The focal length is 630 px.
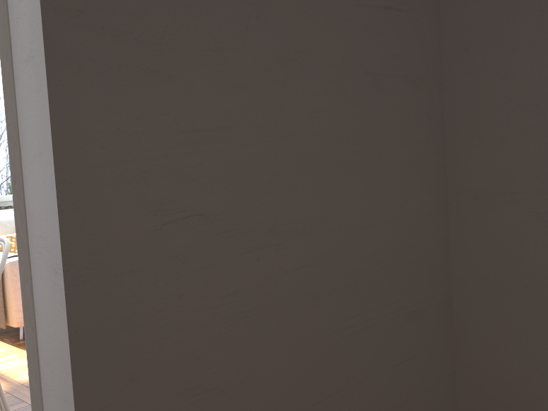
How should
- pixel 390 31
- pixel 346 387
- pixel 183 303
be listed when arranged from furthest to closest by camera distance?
pixel 390 31
pixel 346 387
pixel 183 303

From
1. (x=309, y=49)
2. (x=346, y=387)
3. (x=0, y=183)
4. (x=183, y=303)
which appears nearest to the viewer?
(x=183, y=303)

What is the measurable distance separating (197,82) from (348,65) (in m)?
0.43

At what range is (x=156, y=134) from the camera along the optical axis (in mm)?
999

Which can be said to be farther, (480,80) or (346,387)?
(480,80)

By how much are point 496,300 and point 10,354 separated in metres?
3.57

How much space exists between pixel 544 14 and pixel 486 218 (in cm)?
50

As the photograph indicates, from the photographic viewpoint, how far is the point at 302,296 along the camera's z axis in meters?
1.26

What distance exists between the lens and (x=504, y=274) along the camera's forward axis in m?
1.60

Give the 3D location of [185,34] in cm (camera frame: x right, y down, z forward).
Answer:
(-15, -29, 104)

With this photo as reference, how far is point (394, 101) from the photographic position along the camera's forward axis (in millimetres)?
1494

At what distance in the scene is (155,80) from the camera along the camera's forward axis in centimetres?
100

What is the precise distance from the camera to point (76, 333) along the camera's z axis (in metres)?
0.90

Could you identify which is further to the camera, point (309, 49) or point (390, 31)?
point (390, 31)

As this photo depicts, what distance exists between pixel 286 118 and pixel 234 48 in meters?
0.18

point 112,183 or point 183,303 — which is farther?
point 183,303

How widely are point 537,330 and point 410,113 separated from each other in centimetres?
61

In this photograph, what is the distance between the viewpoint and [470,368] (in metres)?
1.69

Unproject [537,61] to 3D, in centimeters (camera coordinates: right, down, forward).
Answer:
(62, -34, 149)

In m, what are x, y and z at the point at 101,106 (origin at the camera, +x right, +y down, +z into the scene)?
(-0.26, -0.15, 0.93)

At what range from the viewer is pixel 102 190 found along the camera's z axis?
0.93 metres

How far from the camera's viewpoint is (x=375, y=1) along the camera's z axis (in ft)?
4.71

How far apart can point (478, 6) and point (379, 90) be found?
373mm
